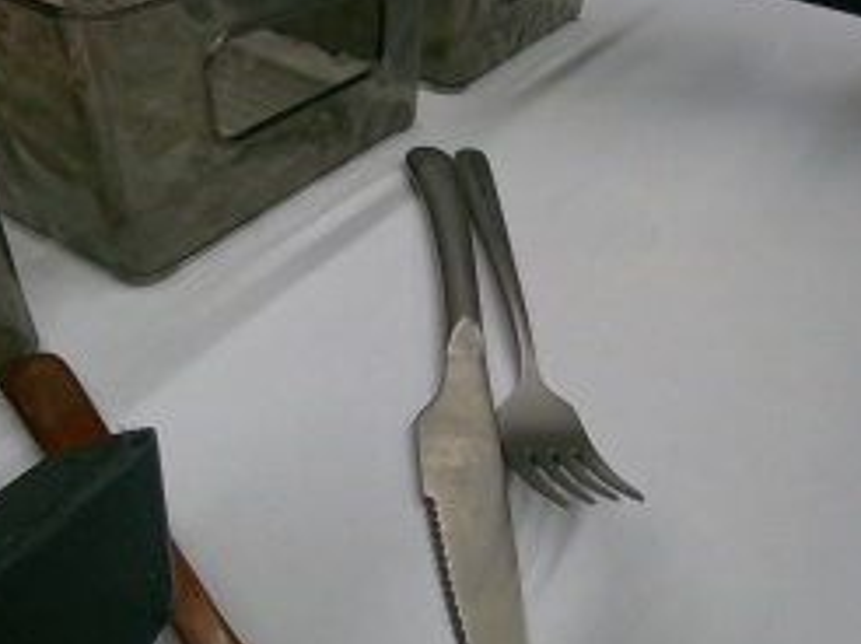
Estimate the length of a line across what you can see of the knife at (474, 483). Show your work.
True span ≈ 1.9 cm
Endpoints: (426, 490), (505, 479)
Apparent span = √((505 - 426)² + (490 - 479)²) = 80 px
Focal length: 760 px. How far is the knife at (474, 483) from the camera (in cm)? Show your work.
Depth = focal length · true span / apparent span = 760 · 1.9 / 80 = 18.1 cm
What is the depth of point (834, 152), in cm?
34.8
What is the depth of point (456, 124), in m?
0.32
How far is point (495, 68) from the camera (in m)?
0.36
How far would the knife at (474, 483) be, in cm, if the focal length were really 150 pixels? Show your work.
Depth = focal length · true span / apparent span = 150 · 1.9 / 80 = 3.6 cm
